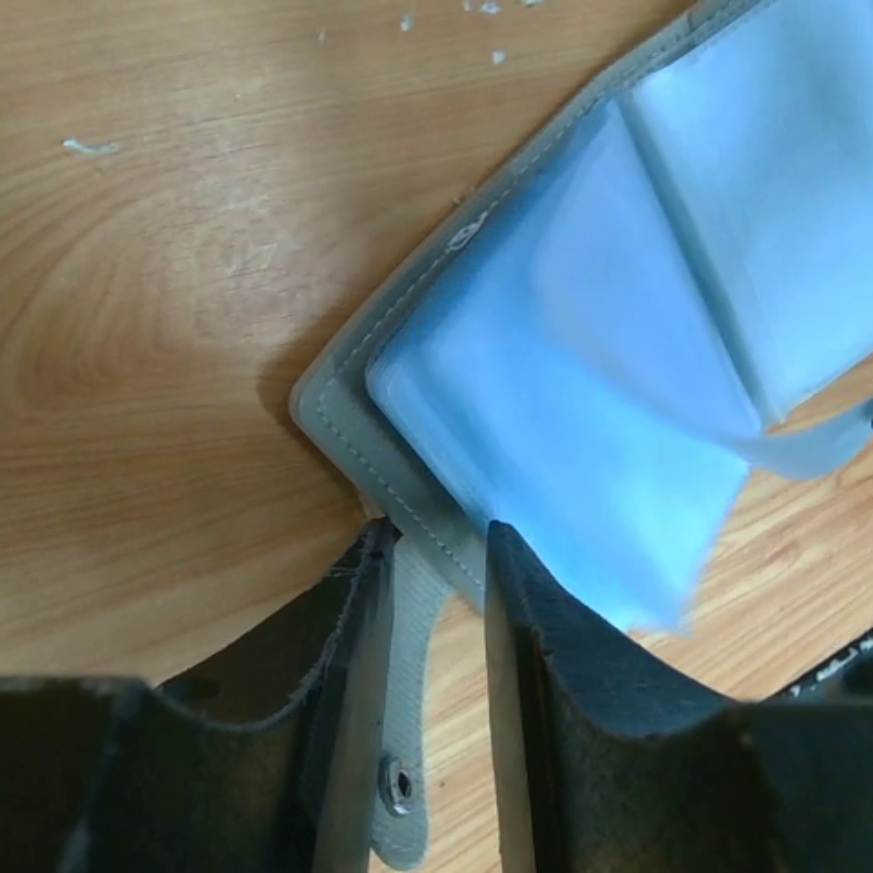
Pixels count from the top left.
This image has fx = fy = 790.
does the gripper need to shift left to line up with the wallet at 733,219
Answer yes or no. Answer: No.
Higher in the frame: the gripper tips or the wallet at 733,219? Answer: The wallet at 733,219.
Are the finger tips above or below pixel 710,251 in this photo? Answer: Below.
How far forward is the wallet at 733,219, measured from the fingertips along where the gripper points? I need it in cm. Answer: 5.9 centimetres.
